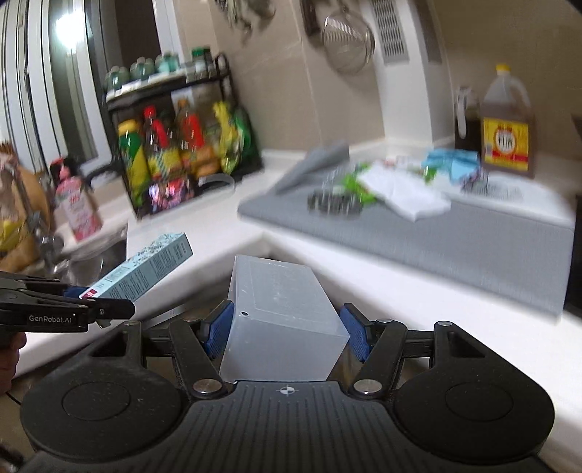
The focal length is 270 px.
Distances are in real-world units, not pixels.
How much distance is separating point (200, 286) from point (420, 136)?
596 mm

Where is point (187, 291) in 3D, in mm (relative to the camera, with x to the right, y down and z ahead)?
(-151, 75, 385)

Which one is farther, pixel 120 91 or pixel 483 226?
pixel 120 91

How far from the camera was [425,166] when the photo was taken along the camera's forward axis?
0.515 m

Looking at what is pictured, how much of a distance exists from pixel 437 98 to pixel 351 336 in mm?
670

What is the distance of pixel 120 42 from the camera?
2.161 feet

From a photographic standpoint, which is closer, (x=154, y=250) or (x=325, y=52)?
(x=154, y=250)

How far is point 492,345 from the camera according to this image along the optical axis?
0.156 metres

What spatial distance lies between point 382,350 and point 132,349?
7.6 cm

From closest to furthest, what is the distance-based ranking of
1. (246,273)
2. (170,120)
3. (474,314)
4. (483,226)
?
(246,273)
(474,314)
(483,226)
(170,120)

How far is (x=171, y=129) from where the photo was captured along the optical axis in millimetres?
696

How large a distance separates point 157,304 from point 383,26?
2.538ft

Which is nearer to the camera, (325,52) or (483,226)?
(483,226)

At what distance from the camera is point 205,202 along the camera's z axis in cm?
66.7

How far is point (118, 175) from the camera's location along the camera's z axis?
81.0 cm

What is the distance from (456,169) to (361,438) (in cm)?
53.1

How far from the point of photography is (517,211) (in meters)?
0.291

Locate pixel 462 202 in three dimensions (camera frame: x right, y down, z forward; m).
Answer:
(0.276, -0.063, 0.364)

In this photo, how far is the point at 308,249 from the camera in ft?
1.150

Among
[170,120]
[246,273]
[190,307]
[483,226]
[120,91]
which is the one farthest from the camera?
[170,120]

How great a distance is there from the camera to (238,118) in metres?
0.748

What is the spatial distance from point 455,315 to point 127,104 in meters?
0.919

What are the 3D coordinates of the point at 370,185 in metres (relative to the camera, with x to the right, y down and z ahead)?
(0.135, -0.093, 0.426)
